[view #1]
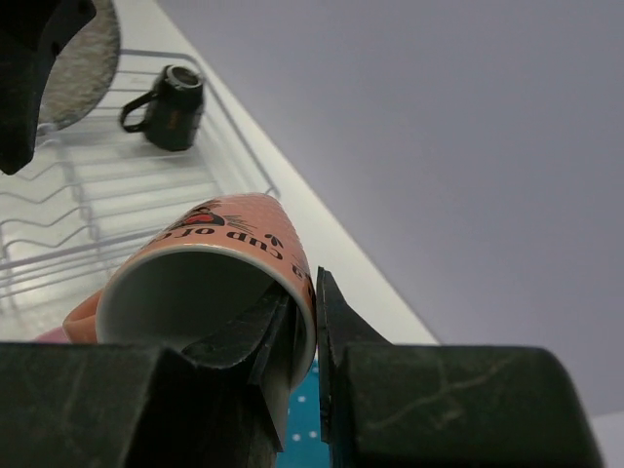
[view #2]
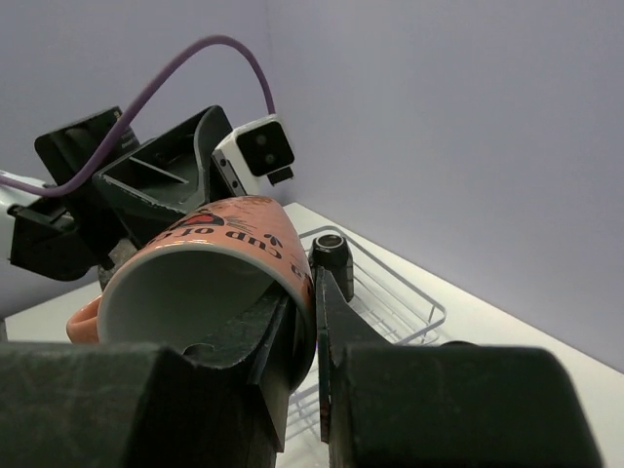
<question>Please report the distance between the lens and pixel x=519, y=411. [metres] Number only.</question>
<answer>0.031</answer>
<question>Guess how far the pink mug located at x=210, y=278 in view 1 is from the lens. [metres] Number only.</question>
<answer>0.166</answer>
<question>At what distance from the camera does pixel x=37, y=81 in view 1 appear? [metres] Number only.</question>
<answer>0.184</answer>
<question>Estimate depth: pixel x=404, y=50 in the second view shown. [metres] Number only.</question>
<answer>0.631</answer>
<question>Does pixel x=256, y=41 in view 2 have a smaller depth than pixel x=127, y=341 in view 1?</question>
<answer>no</answer>
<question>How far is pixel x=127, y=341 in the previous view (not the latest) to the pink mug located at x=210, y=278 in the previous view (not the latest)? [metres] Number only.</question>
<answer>0.047</answer>
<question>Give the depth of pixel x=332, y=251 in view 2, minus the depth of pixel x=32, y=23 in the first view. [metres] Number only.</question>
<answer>0.437</answer>
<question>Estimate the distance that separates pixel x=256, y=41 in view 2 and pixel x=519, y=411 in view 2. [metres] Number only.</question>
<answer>0.993</answer>
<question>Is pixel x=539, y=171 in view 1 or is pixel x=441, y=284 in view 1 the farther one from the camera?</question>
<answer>pixel x=441, y=284 in view 1</answer>
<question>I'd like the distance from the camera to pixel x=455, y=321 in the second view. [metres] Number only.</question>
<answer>0.657</answer>
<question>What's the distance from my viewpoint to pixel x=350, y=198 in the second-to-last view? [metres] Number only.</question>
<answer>0.696</answer>
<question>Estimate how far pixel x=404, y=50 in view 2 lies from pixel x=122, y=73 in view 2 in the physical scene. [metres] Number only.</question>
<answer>0.545</answer>
